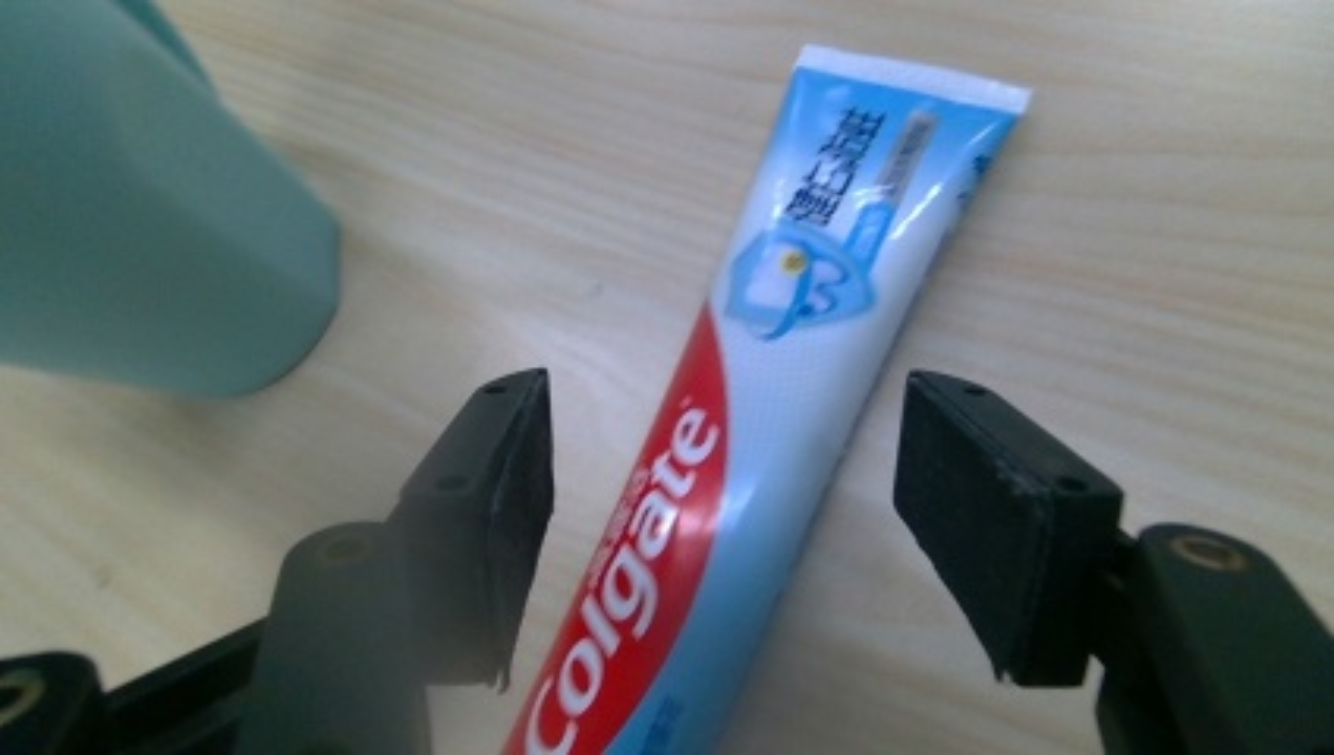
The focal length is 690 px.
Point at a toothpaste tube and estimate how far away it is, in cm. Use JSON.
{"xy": [891, 130], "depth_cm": 16.5}
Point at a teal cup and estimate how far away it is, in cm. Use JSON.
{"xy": [168, 237], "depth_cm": 14.5}
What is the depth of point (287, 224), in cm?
18.0
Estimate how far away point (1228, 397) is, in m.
0.14
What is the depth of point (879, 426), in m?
0.16
